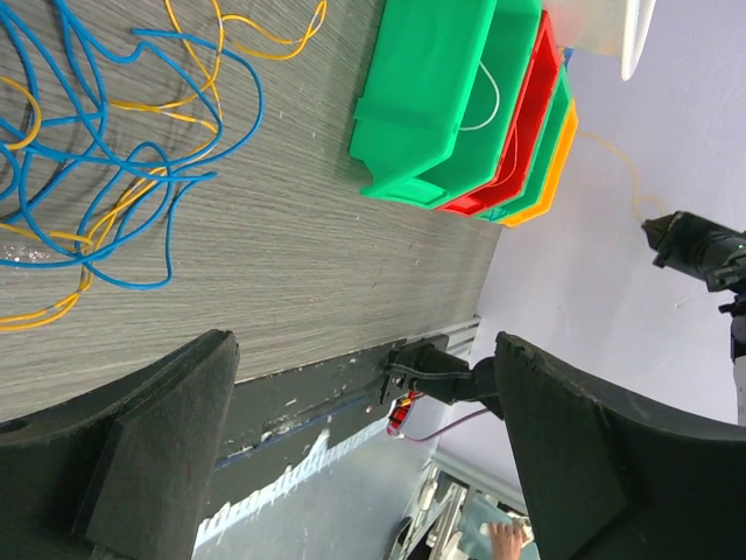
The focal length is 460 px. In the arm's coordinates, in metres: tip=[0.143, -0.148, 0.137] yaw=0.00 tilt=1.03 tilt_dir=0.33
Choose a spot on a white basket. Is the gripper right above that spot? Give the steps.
White basket: at (612, 28)
Spot straight below the gripper: (125, 237)
Offset right in the image ≈ 0.327 m
Offset up in the image ≈ 0.066 m
Image right, in the arm's axes = (cos(yaw), sin(yaw)) = (cos(0.00), sin(0.00)) = (1.000, 0.000)
Image up, in the arm's axes = (-sin(yaw), cos(yaw)) = (0.000, 1.000)
Move = offset right × image right + offset up × image up = 0.327 × (1.000, 0.000) + 0.066 × (0.000, 1.000) = (0.327, 0.066) m
New position = tip + move = (0.143, -0.148) + (0.327, 0.066) = (0.470, -0.082) m
Distance to move = √(0.327² + 0.066²) = 0.334 m
Lined up (within 0.02 m)? 0.334 ≥ 0.02, so no
